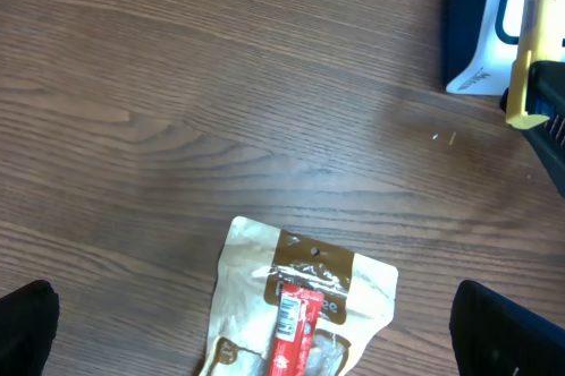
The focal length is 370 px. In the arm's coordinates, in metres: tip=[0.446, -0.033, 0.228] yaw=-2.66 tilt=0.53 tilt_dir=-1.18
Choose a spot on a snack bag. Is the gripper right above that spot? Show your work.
Snack bag: pixel (271, 257)
Where the gripper would land: (233, 229)
Error right in the image ≈ 0.033 m
Error up in the image ≈ -0.023 m
Image right, in the arm's axes = (cos(yaw), sin(yaw)) = (cos(-2.66), sin(-2.66)) = (-0.886, -0.463)
Image up, in the arm's axes = (-sin(yaw), cos(yaw)) = (0.463, -0.886)
Move = error right * image right + error up * image up = 0.033 * (-0.886, -0.463) + (-0.023) * (0.463, -0.886) = (-0.040, 0.005) m
Target = tip + move = (0.446, -0.033) + (-0.040, 0.005) = (0.406, -0.028) m
Length of the move = sqrt((-0.040)^2 + 0.005^2) = 0.040 m
Lined up (within 0.02 m)? 0.040 >= 0.02, so no
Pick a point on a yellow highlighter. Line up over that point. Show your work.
Yellow highlighter: pixel (546, 13)
Where the gripper would land: (233, 229)
Error right in the image ≈ 0.173 m
Error up in the image ≈ 0.134 m
Image right, in the arm's axes = (cos(yaw), sin(yaw)) = (cos(-2.66), sin(-2.66)) = (-0.886, -0.463)
Image up, in the arm's axes = (-sin(yaw), cos(yaw)) = (0.463, -0.886)
Move = error right * image right + error up * image up = 0.173 * (-0.886, -0.463) + 0.134 * (0.463, -0.886) = (-0.091, -0.199) m
Target = tip + move = (0.446, -0.033) + (-0.091, -0.199) = (0.355, -0.232) m
Length of the move = sqrt((-0.091)^2 + (-0.199)^2) = 0.219 m
Lined up before moving (within 0.02 m)? 0.219 >= 0.02, so no
